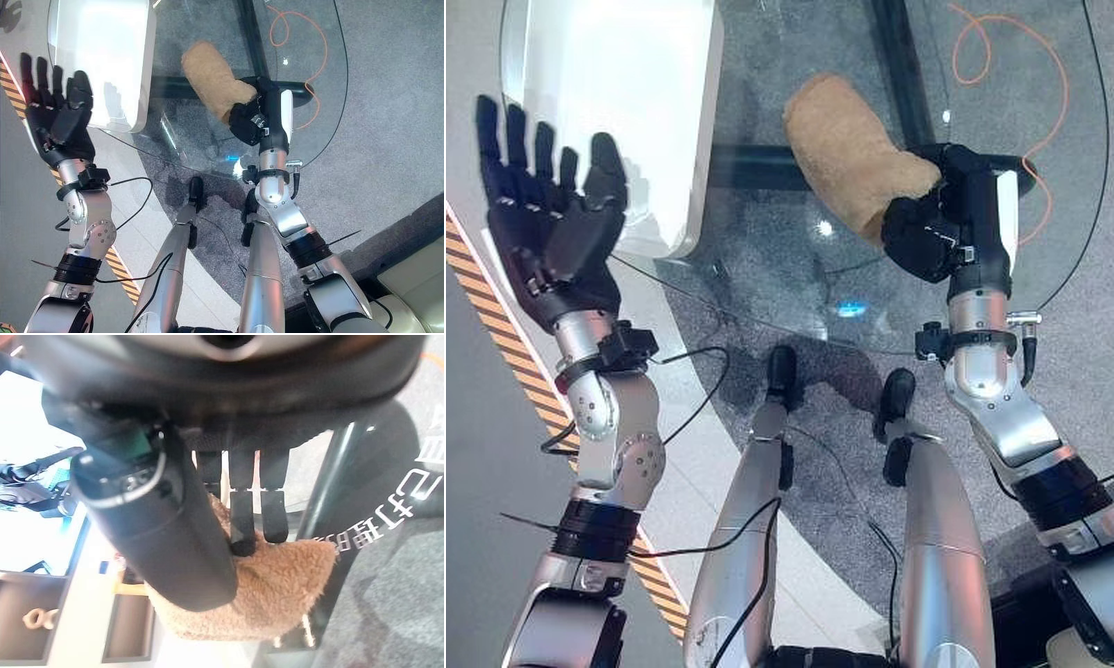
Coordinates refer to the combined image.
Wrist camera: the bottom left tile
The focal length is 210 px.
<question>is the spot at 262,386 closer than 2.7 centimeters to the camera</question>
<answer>no</answer>
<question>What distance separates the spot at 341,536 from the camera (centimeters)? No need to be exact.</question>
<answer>22 centimeters</answer>
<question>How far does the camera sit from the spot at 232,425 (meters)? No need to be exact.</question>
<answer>0.06 meters</answer>
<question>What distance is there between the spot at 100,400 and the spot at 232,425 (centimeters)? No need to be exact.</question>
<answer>3 centimeters</answer>
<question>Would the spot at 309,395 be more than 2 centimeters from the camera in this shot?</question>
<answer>yes</answer>
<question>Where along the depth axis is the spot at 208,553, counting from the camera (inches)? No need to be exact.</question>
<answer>3 inches</answer>
